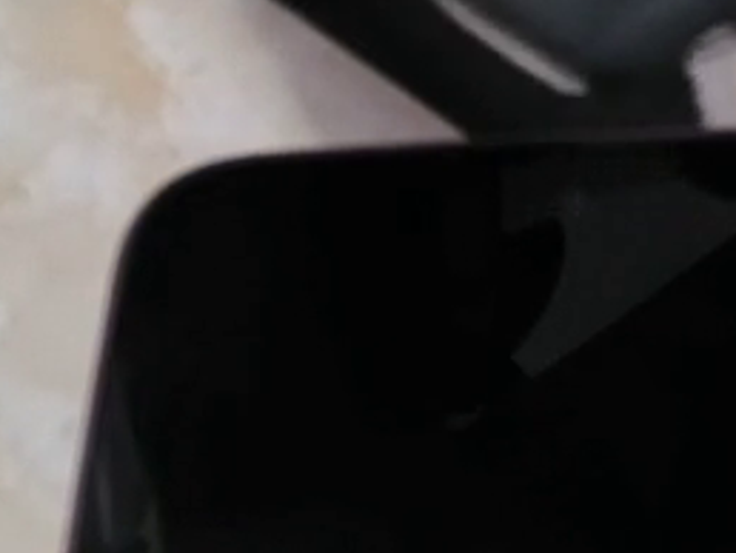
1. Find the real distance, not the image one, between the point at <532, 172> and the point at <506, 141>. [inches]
0.2 inches
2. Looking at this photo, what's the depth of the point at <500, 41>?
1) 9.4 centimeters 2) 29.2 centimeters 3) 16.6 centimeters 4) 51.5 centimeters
3)
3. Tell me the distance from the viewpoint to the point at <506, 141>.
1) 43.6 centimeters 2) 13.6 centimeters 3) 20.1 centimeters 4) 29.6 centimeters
2)
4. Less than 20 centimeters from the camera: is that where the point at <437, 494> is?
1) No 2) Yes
2)
